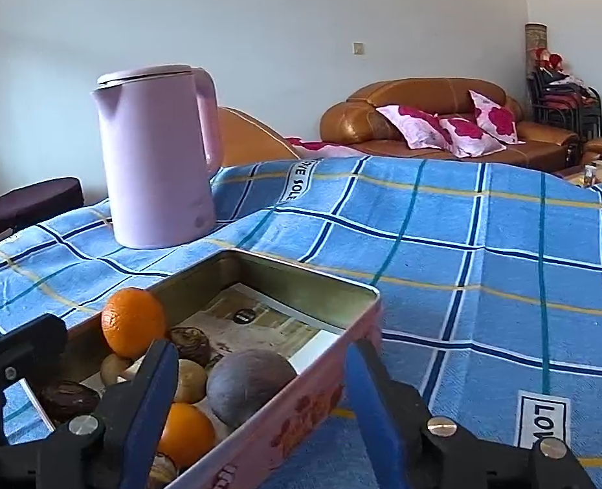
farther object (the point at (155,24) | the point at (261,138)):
the point at (155,24)
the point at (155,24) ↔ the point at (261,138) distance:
1.36 m
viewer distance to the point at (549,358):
0.23 m
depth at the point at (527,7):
3.36 m
